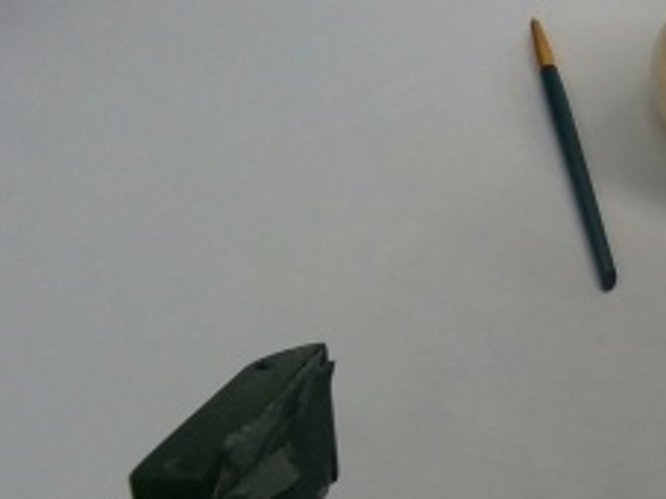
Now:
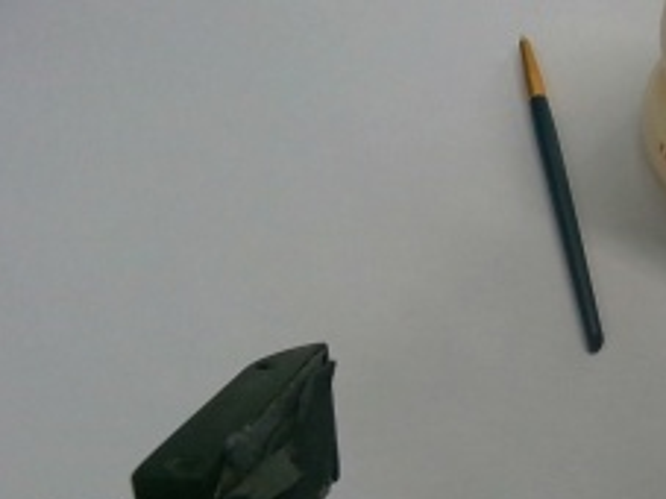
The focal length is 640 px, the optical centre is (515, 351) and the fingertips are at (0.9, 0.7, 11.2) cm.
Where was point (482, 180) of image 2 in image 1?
[494, 142]
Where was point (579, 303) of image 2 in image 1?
[591, 246]
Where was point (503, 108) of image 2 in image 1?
[514, 81]
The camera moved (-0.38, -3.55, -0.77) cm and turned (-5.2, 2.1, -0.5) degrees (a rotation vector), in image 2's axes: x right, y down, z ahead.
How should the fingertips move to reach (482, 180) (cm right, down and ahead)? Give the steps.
Match in image 1: (494, 142)
Lens distortion: small
Corrected for the turn = (494, 142) rotated by (5.2, -2.1, 0.5) degrees = (471, 75)
Shift in y = 75 − 180 = -105 px
Pixels from centre = 75 − 351 = -276 px
Depth = (focal length × move down − pixels from centre × move ahead) ÷ shift = (640 × (-3.55) − (-276) × (-0.77)) ÷ (-105) = (-2272 − 212.52) ÷ (-105) = -2484.52 ÷ (-105) = 23.7 cm
Right of the camera = (x − centre x) × depth ÷ focal length = (482 − 515) × 23.7 ÷ 640 = -1.2 cm
Down from the camera = (y − centre y) × depth ÷ focal length = (180 − 351) × 23.7 ÷ 640 = -6.3 cm
From the fingertips = (right, down, depth) − fingertips = (-1.2, -6.3, 23.7) − (0.9, 0.7, 11.2) = (-2.1, -7.0, 12.5) cm
Between the fingers? no
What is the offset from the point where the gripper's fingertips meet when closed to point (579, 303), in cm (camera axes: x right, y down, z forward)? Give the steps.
Match in image 1: (591, 246)
Lens distortion: small
Corrected for the turn = (591, 246) rotated by (5.2, -2.1, 0.5) degrees = (570, 186)
Shift in y = 186 − 303 = -117 px
Pixels from centre = 186 − 351 = -165 px
Depth = (focal length × move down − pixels from centre × move ahead) ÷ shift = (640 × (-3.55) − (-165) × (-0.77)) ÷ (-117) = (-2272 − 127.05) ÷ (-117) = -2399.05 ÷ (-117) = 20.5 cm
Right of the camera = (x − centre x) × depth ÷ focal length = (579 − 515) × 20.5 ÷ 640 = 2.0 cm
Down from the camera = (y − centre y) × depth ÷ focal length = (303 − 351) × 20.5 ÷ 640 = -1.5 cm
From the fingertips = (right, down, depth) − fingertips = (2.0, -1.5, 20.5) − (0.9, 0.7, 11.2) = (1.1, -2.2, 9.3) cm
Between the fingers? no
